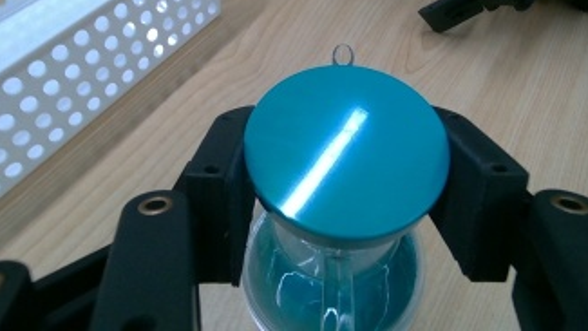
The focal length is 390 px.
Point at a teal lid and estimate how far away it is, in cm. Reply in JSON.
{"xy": [346, 147], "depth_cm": 8.1}
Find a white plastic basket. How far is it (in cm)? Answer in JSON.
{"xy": [56, 4], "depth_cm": 33.2}
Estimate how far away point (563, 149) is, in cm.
23.8
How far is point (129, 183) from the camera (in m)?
0.229
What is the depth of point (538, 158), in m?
0.234
